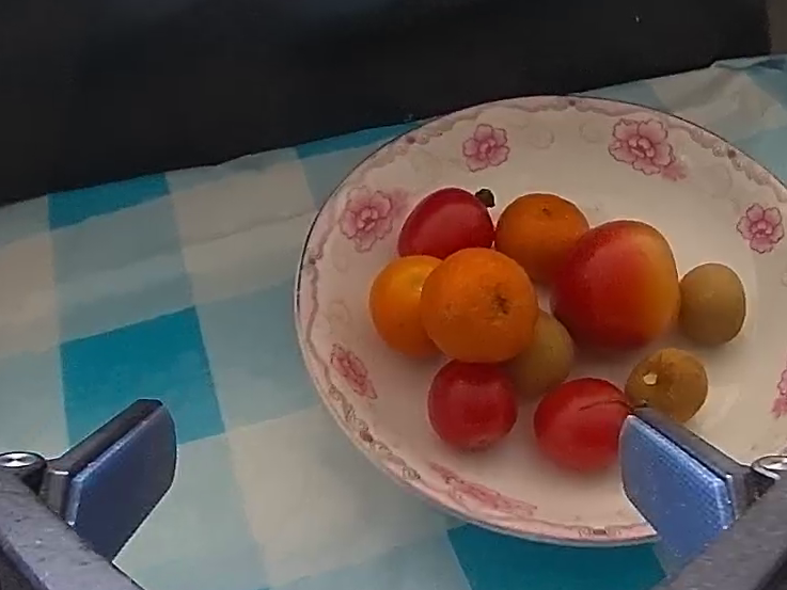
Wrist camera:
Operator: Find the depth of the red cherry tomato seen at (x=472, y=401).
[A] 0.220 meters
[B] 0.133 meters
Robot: [A] 0.220 meters
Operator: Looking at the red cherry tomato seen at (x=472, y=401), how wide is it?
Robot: 0.026 meters
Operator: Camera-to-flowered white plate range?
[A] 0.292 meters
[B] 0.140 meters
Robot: [A] 0.292 meters
